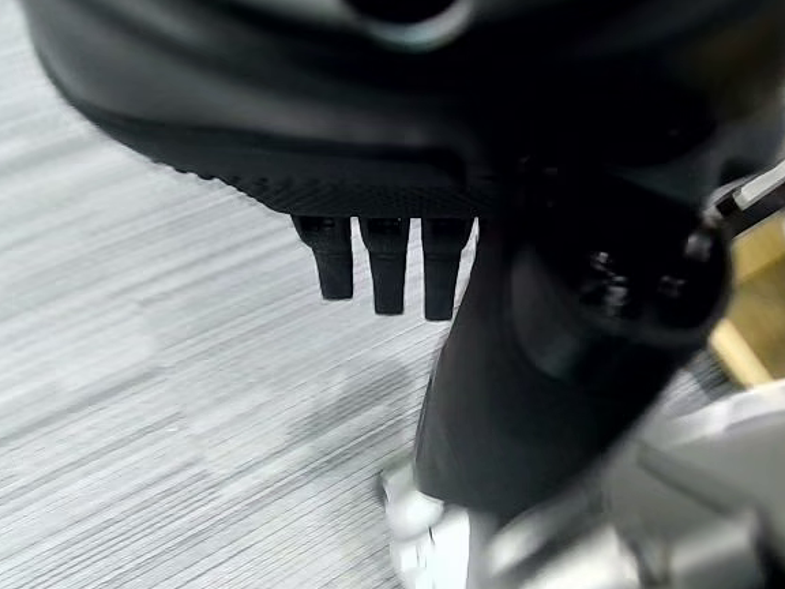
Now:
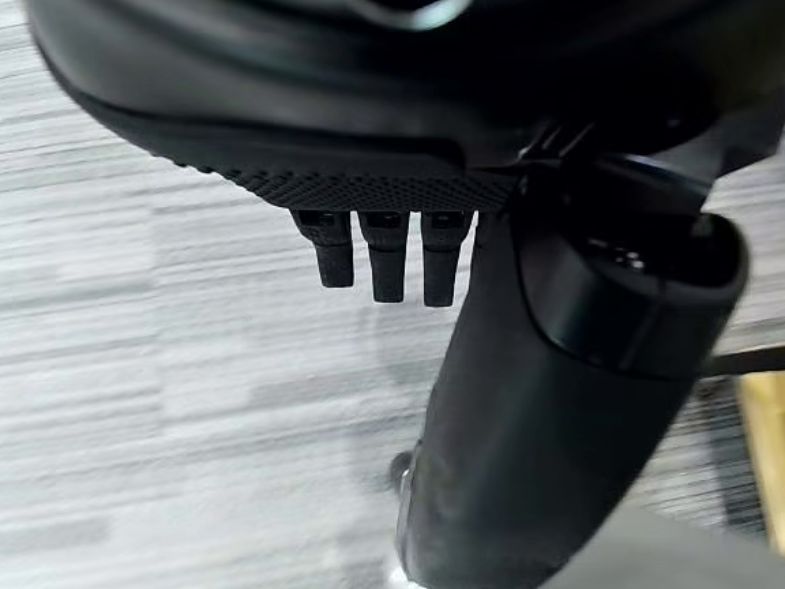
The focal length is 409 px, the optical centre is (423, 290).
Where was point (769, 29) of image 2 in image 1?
on the gripper
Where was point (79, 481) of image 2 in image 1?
[145, 581]
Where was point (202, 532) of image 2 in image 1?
[284, 581]
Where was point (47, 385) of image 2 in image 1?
[82, 499]
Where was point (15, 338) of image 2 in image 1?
[36, 466]
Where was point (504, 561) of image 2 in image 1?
on the gripper
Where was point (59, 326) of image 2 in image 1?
[78, 438]
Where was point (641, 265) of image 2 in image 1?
on the gripper
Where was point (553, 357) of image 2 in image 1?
on the gripper
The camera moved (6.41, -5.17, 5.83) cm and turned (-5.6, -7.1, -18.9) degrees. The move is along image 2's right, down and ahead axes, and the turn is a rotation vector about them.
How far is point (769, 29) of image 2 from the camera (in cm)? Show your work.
In image 1: it moves with the camera, so can't triangulate
Estimated depth ≈ 4.5 cm
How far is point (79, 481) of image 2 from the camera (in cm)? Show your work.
In image 1: (145, 581)
Lens distortion: small
Corrected for the turn = (145, 581) rotated by (5.6, 7.1, 18.9) degrees = (163, 423)
Shift in x = 163 - 79 = 84 px
Pixels from centre = 163 - 423 = -260 px
Depth = (focal length × move right - pixels from centre × move ahead) / shift = (409 × 6.41 - (-260) × 5.83) / 84 = (2621.69 - (-1515.8)) / 84 = 4137.49 / 84 = 49.3 cm
